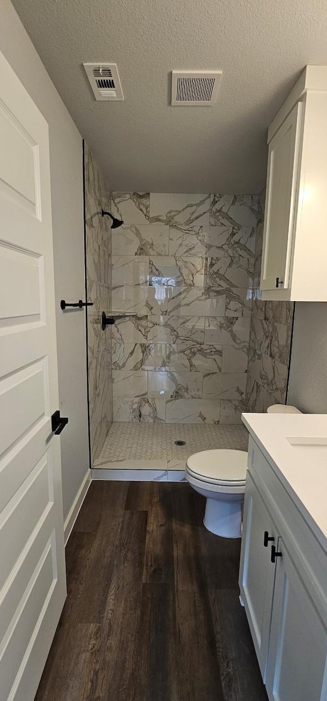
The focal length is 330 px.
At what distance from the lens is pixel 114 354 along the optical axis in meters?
3.33

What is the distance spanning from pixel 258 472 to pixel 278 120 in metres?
1.67

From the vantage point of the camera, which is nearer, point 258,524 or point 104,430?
point 258,524

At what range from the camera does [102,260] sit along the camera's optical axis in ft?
8.95

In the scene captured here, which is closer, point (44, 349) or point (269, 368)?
point (44, 349)

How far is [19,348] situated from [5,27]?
1.07 meters

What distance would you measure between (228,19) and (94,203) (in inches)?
56.8

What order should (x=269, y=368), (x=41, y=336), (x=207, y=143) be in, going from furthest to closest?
(x=269, y=368) → (x=207, y=143) → (x=41, y=336)

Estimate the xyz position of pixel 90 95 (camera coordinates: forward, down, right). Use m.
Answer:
(1.53, -1.22, -0.35)

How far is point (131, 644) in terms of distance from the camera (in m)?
1.34

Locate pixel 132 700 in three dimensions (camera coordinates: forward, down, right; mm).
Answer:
(1165, 1222, -108)

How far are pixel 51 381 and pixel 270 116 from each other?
5.67 feet

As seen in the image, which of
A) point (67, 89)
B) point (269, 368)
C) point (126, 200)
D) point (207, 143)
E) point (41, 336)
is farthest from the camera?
point (126, 200)

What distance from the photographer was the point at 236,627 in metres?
1.42

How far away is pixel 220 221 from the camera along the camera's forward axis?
311cm

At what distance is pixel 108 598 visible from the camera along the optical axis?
153 centimetres

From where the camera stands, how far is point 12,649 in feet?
3.03

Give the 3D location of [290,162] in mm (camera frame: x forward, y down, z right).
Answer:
(1435, -842, 566)

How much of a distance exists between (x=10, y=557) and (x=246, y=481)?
908 millimetres

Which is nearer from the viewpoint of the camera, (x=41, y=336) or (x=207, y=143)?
(x=41, y=336)

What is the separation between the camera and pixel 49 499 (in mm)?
1256

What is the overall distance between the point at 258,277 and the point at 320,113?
180cm

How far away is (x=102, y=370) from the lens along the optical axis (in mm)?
2863
